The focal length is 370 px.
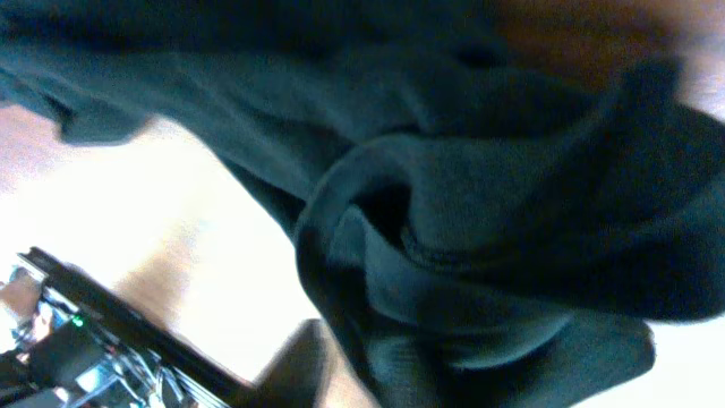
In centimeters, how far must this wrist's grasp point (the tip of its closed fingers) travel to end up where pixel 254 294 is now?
14.5

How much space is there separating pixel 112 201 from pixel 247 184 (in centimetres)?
17.3

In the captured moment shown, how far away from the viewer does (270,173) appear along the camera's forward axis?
143 millimetres

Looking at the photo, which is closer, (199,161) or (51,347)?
(199,161)

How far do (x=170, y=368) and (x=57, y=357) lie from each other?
0.138m

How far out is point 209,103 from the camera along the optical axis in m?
0.137

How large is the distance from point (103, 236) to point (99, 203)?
2.16 inches

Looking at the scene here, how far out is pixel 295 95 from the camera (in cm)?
11.6

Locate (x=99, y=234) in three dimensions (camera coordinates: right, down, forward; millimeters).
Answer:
(-233, 28, 327)

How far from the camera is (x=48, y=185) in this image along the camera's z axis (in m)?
0.331

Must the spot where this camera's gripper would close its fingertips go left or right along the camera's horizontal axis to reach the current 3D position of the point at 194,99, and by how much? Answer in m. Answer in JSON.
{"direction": "left", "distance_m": 0.063}

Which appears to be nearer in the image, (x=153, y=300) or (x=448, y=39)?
(x=448, y=39)

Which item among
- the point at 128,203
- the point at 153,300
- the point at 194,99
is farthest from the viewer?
the point at 153,300

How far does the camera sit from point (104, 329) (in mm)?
406

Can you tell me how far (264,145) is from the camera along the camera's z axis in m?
0.132

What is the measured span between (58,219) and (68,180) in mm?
117

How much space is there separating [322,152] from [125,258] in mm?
291

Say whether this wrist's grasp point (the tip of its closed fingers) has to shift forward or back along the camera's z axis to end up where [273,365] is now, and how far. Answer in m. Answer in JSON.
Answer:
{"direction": "back", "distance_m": 0.028}

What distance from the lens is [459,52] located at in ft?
0.302

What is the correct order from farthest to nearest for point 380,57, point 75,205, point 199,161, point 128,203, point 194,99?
point 75,205 > point 128,203 > point 199,161 > point 194,99 > point 380,57

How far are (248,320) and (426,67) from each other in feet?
0.707

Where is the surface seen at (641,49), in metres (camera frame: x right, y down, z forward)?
(0.056, -0.031, 0.073)

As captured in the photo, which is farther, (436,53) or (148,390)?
(148,390)

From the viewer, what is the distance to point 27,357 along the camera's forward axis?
39.1 centimetres

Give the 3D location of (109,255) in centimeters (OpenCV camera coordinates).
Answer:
(-23.8, 5.0, 34.7)

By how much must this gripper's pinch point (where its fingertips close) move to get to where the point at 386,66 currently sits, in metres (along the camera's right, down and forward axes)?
(0.008, -0.071, 0.003)

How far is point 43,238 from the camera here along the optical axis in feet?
1.522
